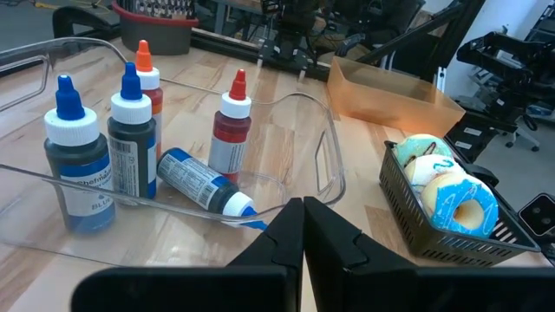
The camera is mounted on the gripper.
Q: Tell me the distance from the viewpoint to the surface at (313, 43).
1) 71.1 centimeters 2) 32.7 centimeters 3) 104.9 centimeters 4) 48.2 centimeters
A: 1) 71.1 centimeters
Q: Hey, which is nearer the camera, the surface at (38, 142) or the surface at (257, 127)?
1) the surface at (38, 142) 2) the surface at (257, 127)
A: 1) the surface at (38, 142)
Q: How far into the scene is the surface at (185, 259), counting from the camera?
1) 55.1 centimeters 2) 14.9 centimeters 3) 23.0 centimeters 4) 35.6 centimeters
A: 3) 23.0 centimeters
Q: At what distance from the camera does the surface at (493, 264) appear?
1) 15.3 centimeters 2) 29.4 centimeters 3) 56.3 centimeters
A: 2) 29.4 centimeters
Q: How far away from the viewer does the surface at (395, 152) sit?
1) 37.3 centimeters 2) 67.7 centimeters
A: 1) 37.3 centimeters
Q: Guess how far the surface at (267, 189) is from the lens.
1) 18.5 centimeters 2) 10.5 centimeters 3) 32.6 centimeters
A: 3) 32.6 centimeters
